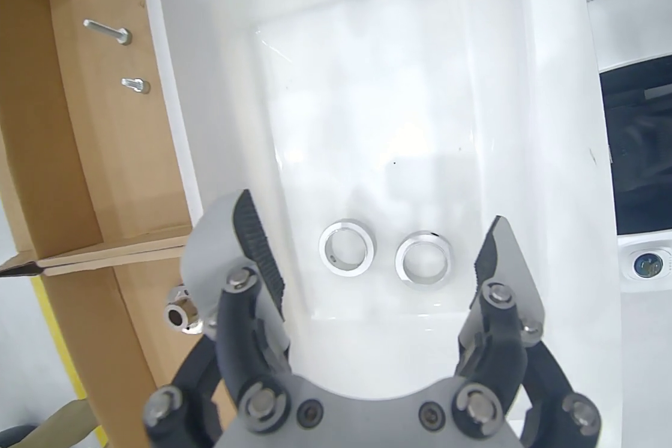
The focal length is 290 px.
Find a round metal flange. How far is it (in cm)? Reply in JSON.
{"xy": [344, 268], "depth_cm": 24.9}
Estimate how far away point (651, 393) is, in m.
0.832
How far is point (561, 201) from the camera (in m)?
0.216
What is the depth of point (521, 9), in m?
0.200
